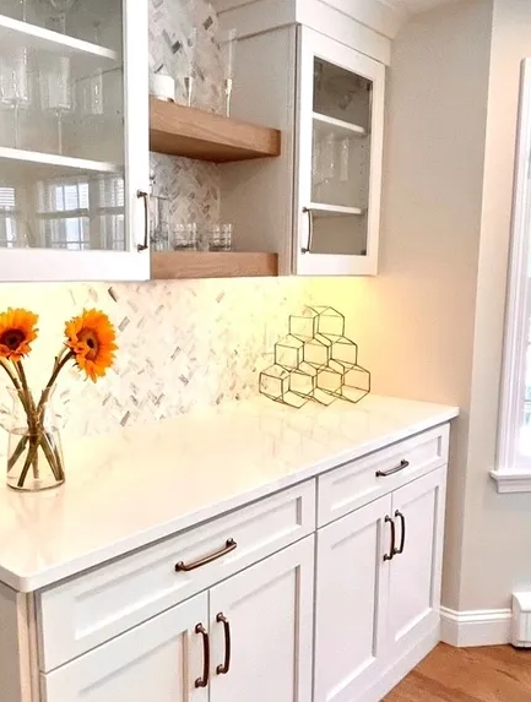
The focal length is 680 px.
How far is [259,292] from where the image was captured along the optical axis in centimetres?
249

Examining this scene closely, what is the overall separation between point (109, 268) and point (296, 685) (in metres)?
1.17

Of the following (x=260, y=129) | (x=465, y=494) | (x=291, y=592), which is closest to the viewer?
(x=291, y=592)

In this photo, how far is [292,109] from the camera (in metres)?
2.16

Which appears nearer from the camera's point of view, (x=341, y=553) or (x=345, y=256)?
(x=341, y=553)

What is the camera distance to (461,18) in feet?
7.96

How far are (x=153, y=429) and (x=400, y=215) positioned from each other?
1246 millimetres

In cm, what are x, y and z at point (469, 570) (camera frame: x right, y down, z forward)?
(75, 82, 254)

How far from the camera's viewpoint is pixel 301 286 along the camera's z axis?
2696mm

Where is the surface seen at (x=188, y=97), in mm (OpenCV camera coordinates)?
(-254, -802, 2187)

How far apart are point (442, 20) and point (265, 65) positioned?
71 cm

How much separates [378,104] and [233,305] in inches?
36.0

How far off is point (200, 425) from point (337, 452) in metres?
0.48

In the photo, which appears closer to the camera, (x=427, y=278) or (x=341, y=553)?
(x=341, y=553)

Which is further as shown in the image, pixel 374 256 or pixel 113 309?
pixel 374 256

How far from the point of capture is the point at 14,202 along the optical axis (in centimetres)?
142

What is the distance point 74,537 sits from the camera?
1200 millimetres

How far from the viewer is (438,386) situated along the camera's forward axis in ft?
8.33

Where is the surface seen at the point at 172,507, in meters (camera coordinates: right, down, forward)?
(-0.19, 0.32, 1.36)

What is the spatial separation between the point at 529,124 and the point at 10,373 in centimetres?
192

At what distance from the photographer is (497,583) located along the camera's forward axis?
256 centimetres

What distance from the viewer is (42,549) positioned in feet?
3.73

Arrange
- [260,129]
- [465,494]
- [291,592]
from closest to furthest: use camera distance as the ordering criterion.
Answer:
[291,592]
[260,129]
[465,494]
